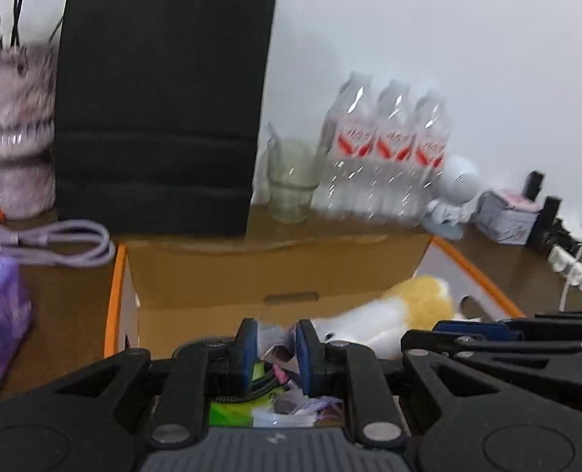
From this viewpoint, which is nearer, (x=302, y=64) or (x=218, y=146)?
(x=218, y=146)

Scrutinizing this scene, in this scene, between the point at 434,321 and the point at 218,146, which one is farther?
the point at 218,146

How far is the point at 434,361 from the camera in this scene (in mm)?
87

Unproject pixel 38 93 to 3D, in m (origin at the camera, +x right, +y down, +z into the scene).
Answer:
(-0.318, -0.183, 0.351)

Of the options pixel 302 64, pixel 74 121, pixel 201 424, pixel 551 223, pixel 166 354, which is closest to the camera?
pixel 201 424

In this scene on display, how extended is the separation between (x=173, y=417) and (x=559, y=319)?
0.20 meters

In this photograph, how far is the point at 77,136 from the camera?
0.36 metres

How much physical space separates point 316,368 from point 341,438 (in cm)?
3.8

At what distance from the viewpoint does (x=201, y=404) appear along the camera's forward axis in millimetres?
67

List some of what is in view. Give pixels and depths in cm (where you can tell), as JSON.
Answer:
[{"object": "small pale wrapper", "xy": [277, 343]}, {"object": "yellow-and-white plush toy", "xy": [400, 307], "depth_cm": 25.0}, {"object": "orange cardboard box", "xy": [112, 302], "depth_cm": 21.8}, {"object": "cable", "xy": [52, 239]}]

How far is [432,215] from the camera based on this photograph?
59.0cm

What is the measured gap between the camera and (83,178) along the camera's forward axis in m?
0.39

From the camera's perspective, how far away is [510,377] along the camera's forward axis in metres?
0.10

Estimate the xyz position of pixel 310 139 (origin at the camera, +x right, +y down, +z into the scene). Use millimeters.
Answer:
(30, -147, 540)

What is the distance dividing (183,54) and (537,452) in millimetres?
425

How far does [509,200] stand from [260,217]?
0.45 metres

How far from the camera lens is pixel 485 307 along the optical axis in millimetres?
317

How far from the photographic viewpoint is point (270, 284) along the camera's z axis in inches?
13.68
